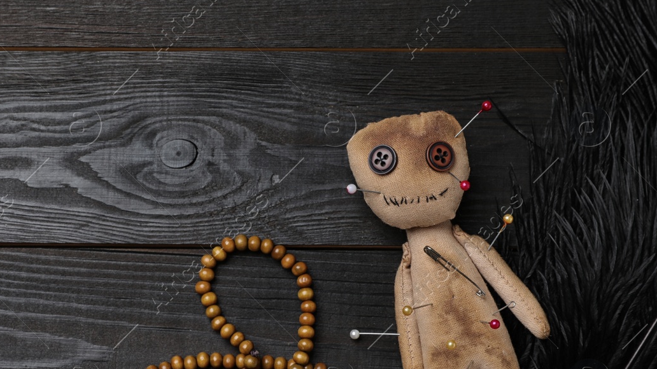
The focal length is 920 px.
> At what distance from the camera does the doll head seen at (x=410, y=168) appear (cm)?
38
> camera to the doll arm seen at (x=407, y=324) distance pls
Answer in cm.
39
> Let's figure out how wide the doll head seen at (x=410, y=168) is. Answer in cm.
5
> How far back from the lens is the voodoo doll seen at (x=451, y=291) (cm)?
38
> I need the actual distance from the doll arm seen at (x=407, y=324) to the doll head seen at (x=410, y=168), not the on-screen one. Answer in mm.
66
